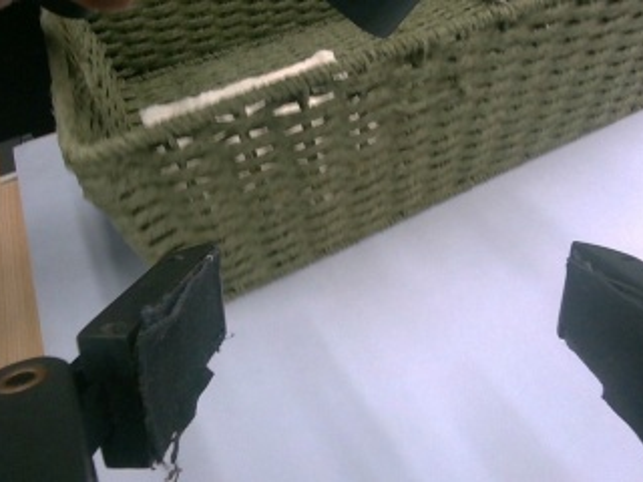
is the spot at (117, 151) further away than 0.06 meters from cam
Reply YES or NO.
YES
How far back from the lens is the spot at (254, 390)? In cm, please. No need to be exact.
It's about 22 centimeters away.
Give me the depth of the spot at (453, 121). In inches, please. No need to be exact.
Looks like 9 inches.
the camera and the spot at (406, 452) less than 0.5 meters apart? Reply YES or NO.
YES
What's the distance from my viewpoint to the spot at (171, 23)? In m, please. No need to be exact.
Maybe 0.38 meters.
